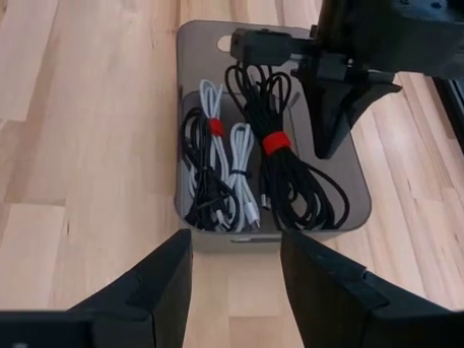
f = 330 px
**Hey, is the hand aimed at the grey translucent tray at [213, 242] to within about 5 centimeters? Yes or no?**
no

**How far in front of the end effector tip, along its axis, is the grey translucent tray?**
15.3 centimeters

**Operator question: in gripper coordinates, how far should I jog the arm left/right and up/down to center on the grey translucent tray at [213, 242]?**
0.8 centimeters left; 9.0 centimeters down

